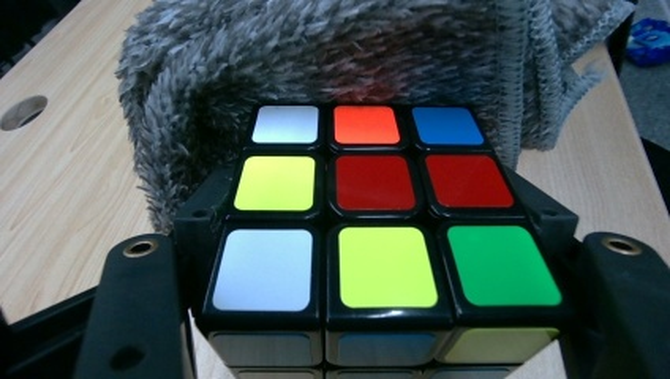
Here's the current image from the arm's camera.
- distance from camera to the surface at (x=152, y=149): 10 centimeters.
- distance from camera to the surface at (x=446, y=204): 7 centimeters.
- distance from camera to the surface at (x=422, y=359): 7 centimeters.
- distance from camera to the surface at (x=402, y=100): 9 centimeters.
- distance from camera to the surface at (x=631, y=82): 106 centimeters.
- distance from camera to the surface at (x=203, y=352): 18 centimeters.
